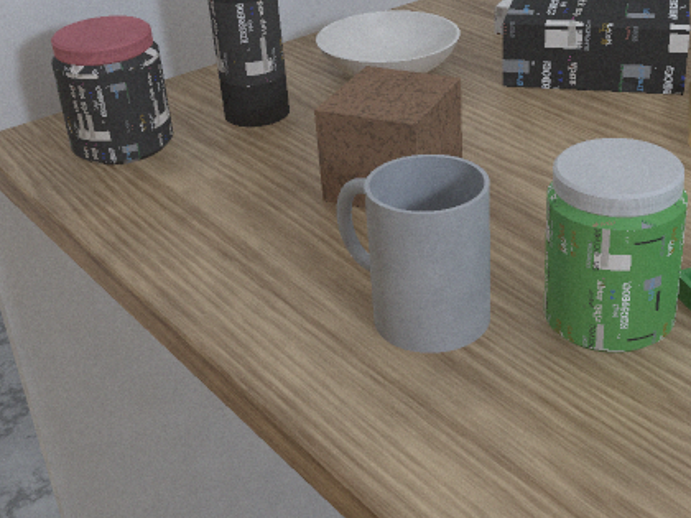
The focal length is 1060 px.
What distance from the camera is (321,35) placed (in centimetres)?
104.3

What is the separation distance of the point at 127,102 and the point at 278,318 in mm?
279

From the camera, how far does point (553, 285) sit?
0.639 meters

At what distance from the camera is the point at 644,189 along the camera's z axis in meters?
0.584

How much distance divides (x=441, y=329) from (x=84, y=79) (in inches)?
15.47

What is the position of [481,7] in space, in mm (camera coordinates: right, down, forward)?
(154, -285, 1184)

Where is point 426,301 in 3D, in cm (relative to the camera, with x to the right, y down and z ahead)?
(4.9, 2.6, 63.5)

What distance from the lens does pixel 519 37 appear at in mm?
961

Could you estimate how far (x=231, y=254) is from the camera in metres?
0.772

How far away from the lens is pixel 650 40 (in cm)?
92.9

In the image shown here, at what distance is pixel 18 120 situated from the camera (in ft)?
3.252

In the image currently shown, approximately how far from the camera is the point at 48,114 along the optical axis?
1006 millimetres

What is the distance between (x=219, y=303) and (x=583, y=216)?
0.258 meters

